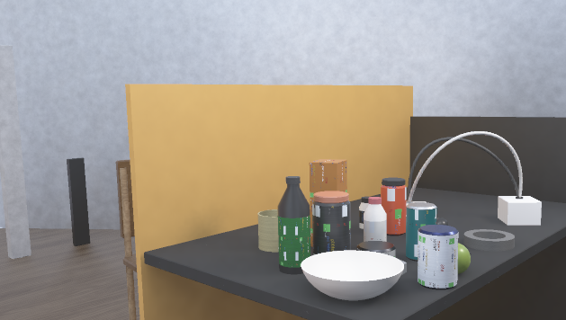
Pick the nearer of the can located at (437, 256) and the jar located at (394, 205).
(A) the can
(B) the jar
A
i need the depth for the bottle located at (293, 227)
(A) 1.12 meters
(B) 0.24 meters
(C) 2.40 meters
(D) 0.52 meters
A
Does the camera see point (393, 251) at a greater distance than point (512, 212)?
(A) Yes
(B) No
B
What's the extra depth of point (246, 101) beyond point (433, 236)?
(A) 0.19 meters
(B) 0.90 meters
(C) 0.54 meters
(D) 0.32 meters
C
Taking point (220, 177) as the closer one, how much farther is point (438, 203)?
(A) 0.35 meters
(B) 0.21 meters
A
